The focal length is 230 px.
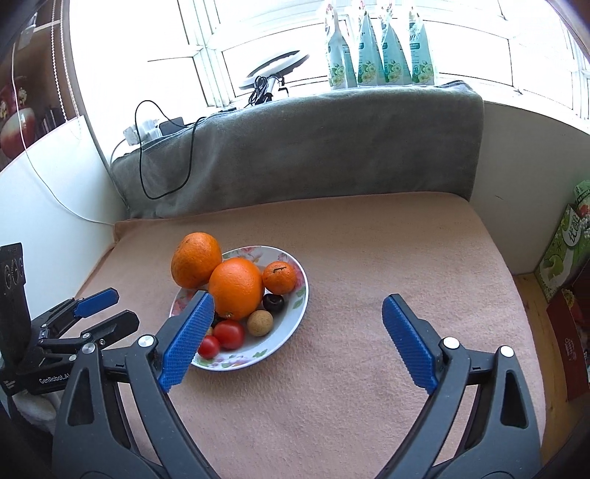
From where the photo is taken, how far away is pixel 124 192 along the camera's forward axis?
0.491m

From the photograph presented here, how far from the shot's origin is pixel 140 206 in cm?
51.2

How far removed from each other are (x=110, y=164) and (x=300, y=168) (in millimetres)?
546

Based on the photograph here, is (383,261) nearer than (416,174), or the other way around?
(383,261)

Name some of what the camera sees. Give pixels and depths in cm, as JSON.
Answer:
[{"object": "big orange", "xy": [236, 288], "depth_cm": 21.9}]

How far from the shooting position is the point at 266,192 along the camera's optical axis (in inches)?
15.66

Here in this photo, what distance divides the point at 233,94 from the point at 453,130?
110.1 cm

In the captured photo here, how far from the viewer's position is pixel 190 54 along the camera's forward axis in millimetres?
753

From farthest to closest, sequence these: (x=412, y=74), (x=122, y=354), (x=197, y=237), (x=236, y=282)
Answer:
(x=412, y=74)
(x=197, y=237)
(x=236, y=282)
(x=122, y=354)

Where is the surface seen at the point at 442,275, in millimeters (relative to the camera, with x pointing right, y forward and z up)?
(176, 229, -51)

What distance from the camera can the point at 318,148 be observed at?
33.2cm

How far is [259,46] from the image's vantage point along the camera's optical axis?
2.713 feet

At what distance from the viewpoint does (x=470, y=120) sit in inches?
9.23

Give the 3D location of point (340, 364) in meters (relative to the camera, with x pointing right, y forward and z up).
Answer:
(0.041, 0.185, -0.123)

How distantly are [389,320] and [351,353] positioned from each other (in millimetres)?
115

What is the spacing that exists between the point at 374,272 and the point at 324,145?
0.200 metres

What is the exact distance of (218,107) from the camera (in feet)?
3.271

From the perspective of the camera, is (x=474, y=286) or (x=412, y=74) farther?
(x=412, y=74)
